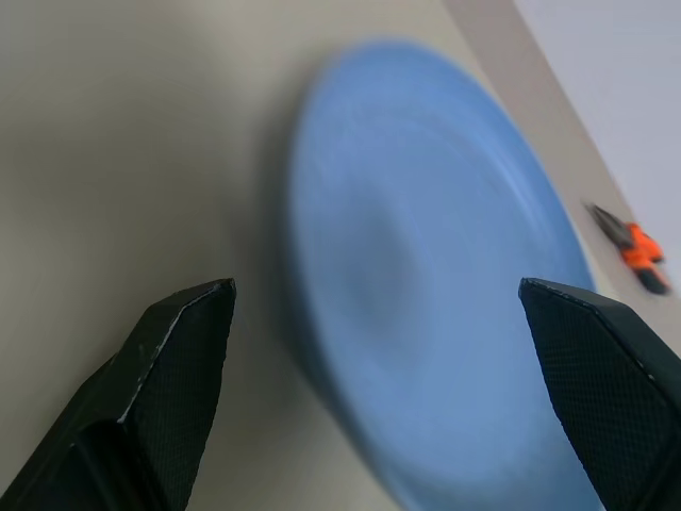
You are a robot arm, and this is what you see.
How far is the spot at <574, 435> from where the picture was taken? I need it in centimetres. 8.1 centimetres
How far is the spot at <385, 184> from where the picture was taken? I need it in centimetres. 16.6 centimetres
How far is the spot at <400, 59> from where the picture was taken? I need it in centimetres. 19.2 centimetres
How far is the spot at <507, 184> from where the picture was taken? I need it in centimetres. 23.6 centimetres
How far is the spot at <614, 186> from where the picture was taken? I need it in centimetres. 47.6 centimetres
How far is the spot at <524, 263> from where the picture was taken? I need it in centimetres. 22.6 centimetres
